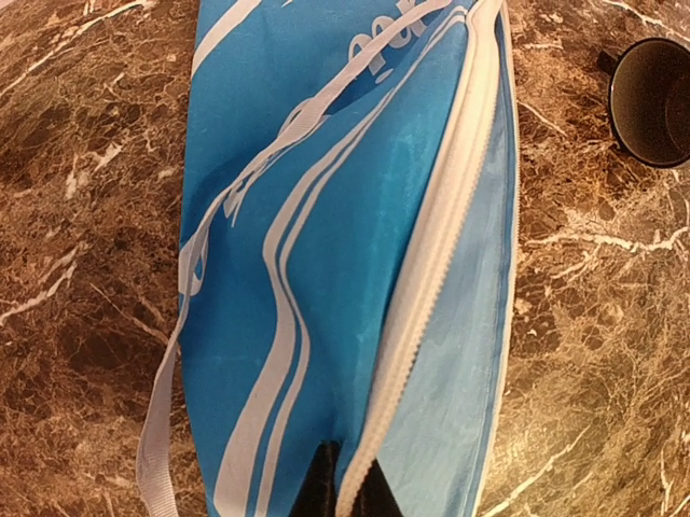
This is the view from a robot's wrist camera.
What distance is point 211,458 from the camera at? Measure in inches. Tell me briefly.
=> Roughly 6.0 inches from the viewpoint.
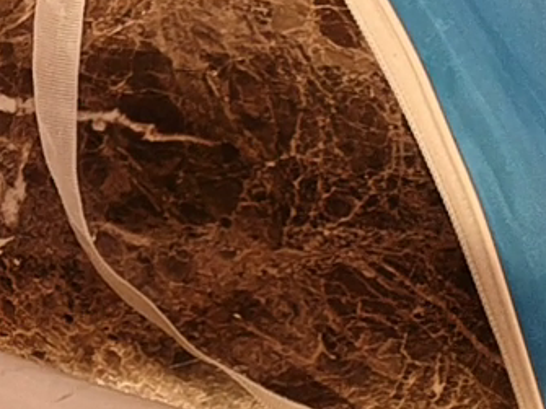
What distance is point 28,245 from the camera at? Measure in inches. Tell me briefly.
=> Roughly 6.6 inches from the viewpoint.
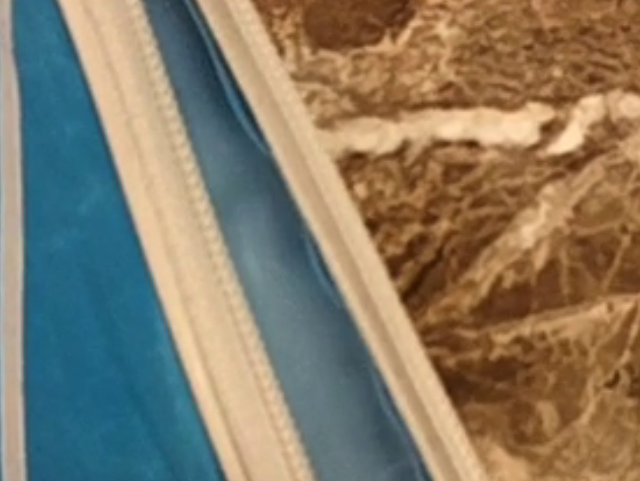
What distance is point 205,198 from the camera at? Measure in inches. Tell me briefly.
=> Roughly 3.8 inches from the viewpoint.
